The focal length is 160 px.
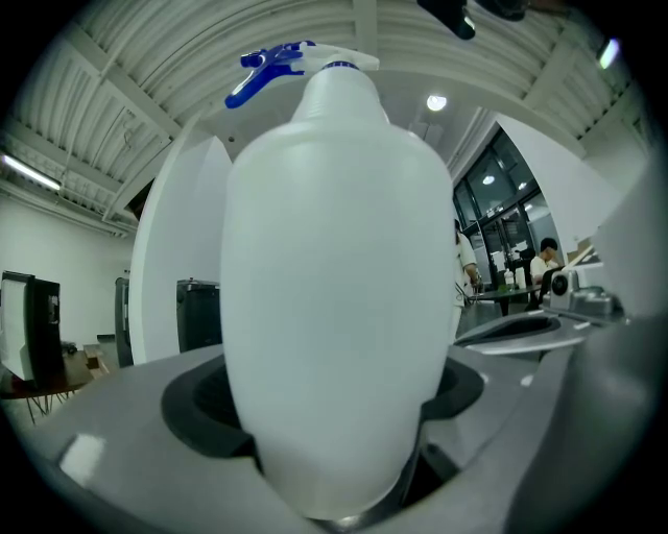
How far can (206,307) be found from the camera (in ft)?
3.480

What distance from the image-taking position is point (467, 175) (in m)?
4.292

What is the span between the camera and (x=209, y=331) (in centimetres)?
103.9

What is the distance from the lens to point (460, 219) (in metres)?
5.093

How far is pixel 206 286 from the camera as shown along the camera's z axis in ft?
3.532

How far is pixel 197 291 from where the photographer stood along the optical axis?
3.377ft

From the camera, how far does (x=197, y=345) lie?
931 mm

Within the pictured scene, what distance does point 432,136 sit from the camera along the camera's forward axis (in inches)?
137.60
